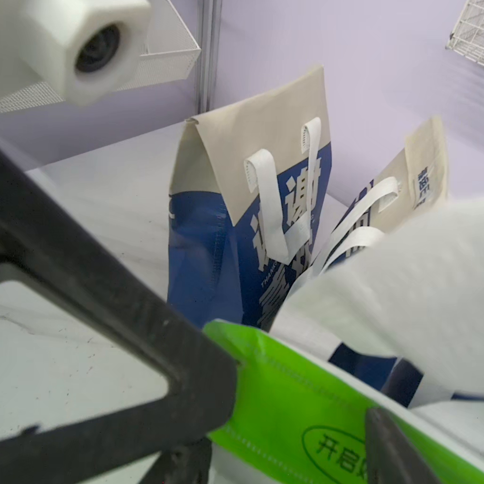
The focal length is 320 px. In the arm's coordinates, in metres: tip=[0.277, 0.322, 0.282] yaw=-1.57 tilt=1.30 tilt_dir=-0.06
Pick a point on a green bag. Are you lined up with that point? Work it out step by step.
Green bag: pixel (292, 431)
Where the gripper would land, going straight down: (287, 427)
Offset right in the image ≈ 0.002 m
Offset up in the image ≈ 0.000 m
Image right, in the arm's axes = (cos(yaw), sin(yaw)) = (cos(-1.57), sin(-1.57)) = (0.001, -1.000)
Image up, in the arm's axes = (-sin(yaw), cos(yaw)) = (1.000, 0.001)
Move = offset right * image right + offset up * image up = 0.002 * (0.001, -1.000) + 0.000 * (1.000, 0.001) = (0.000, -0.002) m
Goal = tip + move = (0.277, 0.322) + (0.000, -0.002) = (0.277, 0.320) m
Distance to move = sqrt(0.000^2 + (-0.002)^2) = 0.002 m
Lined up (within 0.02 m)? 0.002 < 0.02, so yes
